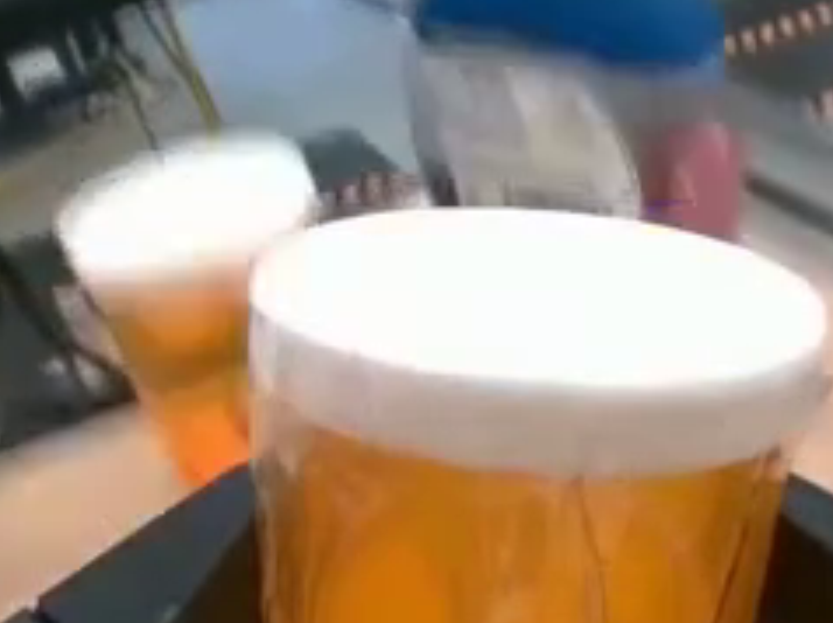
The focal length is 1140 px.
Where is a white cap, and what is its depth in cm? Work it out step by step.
Location: (530, 341)
Edge pixels: (253, 343), (824, 343)
Span in pixels = 824 - 253 = 571 px
Physical span ≈ 4.4 cm
Distance from the camera = focal length × physical span / span in pixels = 1140 × 4.4 / 571 = 8.8 cm
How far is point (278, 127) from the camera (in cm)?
329.0
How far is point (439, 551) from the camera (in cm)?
8.3
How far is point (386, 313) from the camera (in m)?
0.089
